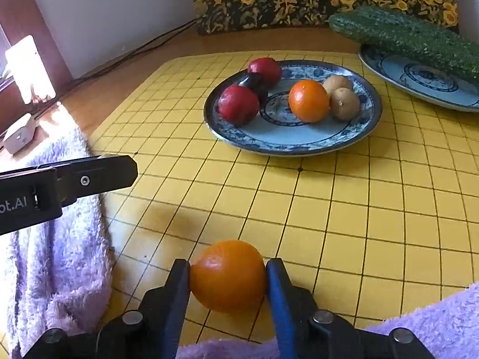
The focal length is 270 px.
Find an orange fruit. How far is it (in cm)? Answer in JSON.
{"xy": [228, 277], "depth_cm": 10.9}
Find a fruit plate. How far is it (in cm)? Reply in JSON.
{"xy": [274, 131], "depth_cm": 20.0}
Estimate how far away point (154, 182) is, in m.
0.200
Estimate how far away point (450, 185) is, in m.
0.139
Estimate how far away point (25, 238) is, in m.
0.171
